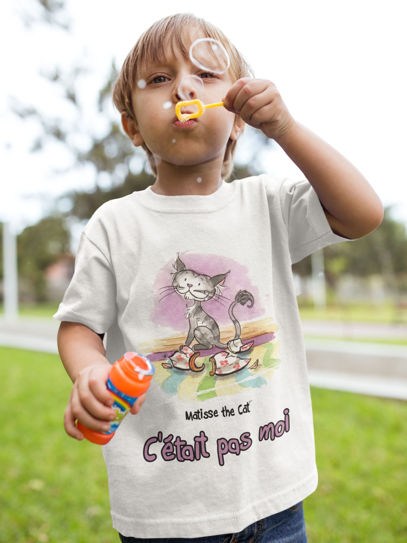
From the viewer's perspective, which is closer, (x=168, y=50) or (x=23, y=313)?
(x=168, y=50)

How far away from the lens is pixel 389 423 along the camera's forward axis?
279cm

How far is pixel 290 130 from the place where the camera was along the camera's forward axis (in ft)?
2.27

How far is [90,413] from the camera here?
59 cm

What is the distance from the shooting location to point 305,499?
2.06 m

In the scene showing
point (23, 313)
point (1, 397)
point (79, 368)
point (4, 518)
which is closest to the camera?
point (79, 368)

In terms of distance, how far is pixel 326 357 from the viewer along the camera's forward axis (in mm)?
4988

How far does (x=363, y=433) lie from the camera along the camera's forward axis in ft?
8.68

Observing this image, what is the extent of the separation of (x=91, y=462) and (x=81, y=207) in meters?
1.29

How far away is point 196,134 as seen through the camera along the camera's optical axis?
74 cm

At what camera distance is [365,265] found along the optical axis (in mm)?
11398

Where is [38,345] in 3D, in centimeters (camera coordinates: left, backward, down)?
(224, -654, 100)

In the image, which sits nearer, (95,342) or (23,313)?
(95,342)

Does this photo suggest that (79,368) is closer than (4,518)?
Yes

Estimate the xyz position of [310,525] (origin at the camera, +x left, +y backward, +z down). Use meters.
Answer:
(-0.40, -1.81, 0.95)

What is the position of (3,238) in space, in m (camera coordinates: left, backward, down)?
(2.75, -6.64, -0.45)

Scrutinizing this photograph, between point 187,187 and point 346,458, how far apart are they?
2000 millimetres

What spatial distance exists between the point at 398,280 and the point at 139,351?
11327mm

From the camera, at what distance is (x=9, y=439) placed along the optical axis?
2721mm

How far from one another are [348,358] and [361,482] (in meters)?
2.89

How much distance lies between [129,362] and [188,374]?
201 millimetres

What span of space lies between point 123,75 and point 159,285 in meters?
0.40

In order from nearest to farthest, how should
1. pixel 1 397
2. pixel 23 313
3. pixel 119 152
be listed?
pixel 119 152, pixel 1 397, pixel 23 313
